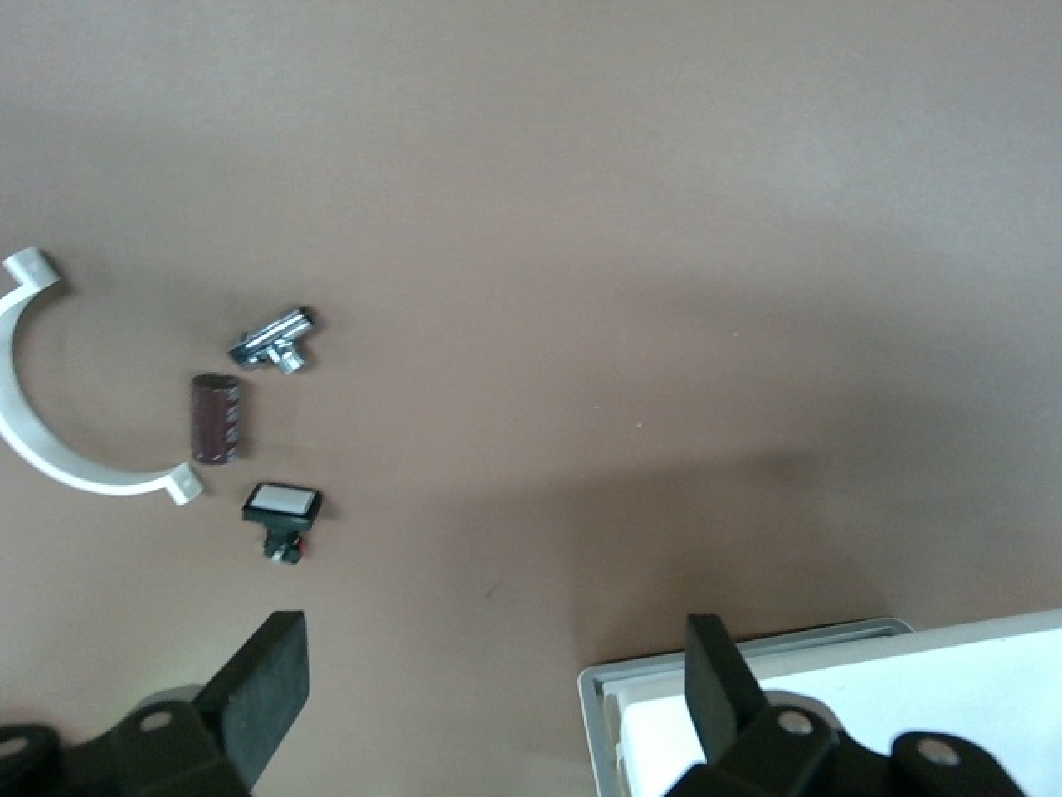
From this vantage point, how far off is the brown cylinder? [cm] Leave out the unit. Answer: 44.7
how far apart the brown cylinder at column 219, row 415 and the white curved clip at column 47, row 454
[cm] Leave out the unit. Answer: 13.9
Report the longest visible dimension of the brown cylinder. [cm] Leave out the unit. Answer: 6.4
